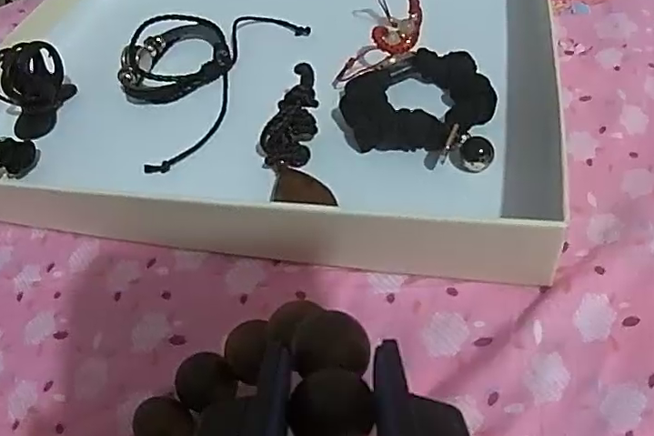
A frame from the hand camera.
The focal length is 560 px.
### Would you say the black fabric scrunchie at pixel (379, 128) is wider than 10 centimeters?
nope

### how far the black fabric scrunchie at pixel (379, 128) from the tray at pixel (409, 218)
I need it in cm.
7.1 centimeters

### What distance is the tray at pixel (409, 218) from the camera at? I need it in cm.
16.7 centimeters

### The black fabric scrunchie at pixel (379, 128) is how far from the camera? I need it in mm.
228 millimeters

